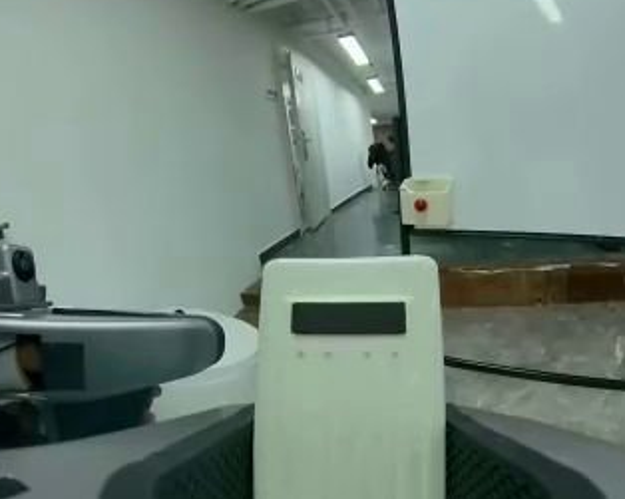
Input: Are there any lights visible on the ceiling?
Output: Yes, there are.
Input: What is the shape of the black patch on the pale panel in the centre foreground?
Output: Rectangular.
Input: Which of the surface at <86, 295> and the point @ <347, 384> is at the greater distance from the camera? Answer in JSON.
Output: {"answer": "surface at <86, 295>"}
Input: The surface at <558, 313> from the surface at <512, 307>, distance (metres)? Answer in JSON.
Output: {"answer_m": 0.31}
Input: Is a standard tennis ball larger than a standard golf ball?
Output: Yes, a standard tennis ball is larger than a standard golf ball.
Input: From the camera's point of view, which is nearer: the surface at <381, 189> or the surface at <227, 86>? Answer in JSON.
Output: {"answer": "surface at <227, 86>"}
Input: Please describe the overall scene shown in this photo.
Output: The photo shows an indoor space with a plain white wall on the left and a large whiteboard with a dark frame on the right. Between them, a corridor with a door and overhead lighting extends into the background. In the foreground, a pale panel stands upright in the centre, with grey and black equipment around it.
